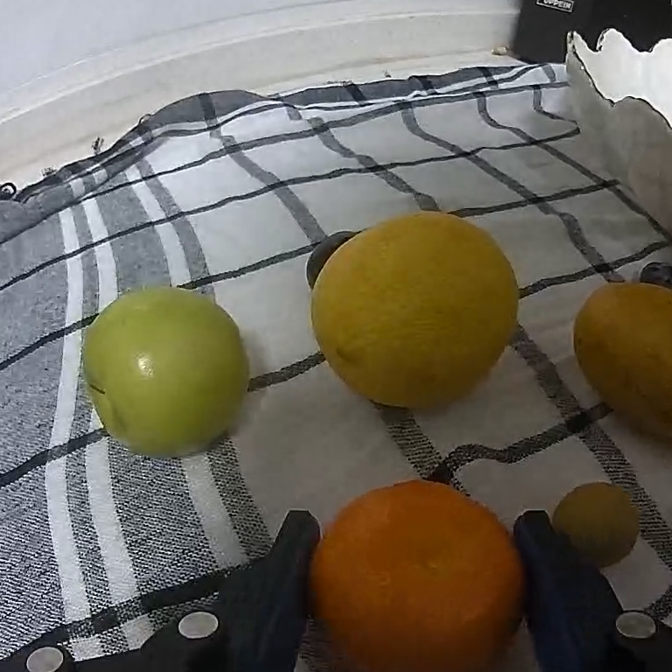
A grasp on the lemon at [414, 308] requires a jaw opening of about 2.3 inches.
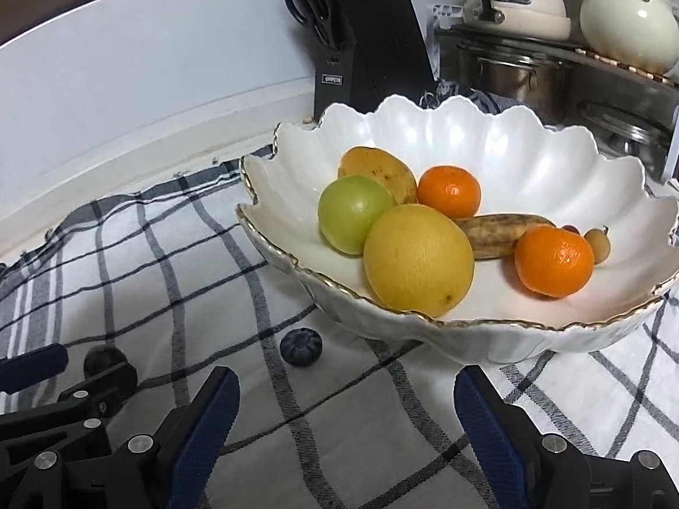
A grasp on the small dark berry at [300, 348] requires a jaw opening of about 0.8 inches.
